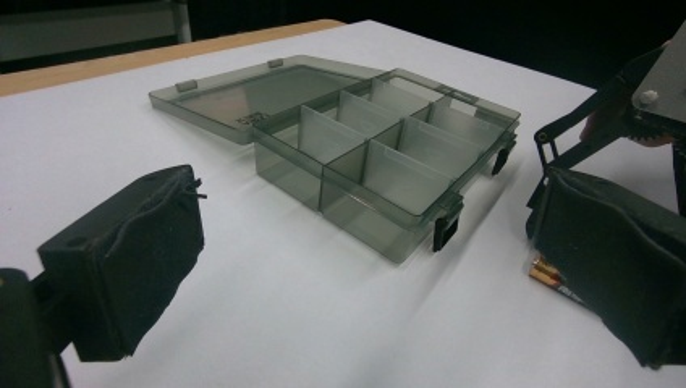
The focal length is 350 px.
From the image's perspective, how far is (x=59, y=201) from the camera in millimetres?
214

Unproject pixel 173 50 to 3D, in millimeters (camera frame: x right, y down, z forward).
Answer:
(-230, -195, 473)

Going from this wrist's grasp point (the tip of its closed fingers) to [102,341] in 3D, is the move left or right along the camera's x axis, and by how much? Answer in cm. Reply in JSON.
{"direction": "left", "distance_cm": 5.2}

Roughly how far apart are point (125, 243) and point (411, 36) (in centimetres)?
68.8

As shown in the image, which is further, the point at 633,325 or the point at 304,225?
the point at 304,225

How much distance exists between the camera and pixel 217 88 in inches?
14.14

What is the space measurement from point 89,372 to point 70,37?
1.914 m

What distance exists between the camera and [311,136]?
0.895ft

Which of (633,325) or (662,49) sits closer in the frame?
(633,325)

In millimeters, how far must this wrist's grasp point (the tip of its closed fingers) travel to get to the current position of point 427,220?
90

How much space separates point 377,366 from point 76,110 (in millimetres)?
316

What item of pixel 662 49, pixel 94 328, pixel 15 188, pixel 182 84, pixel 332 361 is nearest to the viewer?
pixel 94 328

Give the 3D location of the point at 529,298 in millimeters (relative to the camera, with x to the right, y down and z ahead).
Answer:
(109, 61, 204)

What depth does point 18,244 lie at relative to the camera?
7.30 inches

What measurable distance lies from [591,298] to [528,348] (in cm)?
13.0

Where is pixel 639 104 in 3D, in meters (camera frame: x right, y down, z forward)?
(0.163, -0.049, 0.191)

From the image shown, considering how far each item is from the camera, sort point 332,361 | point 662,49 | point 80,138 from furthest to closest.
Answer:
point 80,138 → point 662,49 → point 332,361

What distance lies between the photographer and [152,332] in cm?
15.9

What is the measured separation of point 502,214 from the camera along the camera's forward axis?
264 millimetres

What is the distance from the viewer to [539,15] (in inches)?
31.72

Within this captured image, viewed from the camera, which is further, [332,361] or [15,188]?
[15,188]

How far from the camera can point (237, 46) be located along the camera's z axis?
51.7 cm

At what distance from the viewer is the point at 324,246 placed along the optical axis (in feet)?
0.705

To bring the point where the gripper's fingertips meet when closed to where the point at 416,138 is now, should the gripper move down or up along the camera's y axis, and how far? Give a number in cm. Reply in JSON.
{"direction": "up", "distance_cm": 4.5}

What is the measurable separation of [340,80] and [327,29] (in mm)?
242

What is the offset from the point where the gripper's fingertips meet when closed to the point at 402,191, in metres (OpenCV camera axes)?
(0.030, -0.004, 0.129)

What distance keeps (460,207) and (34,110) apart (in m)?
0.343
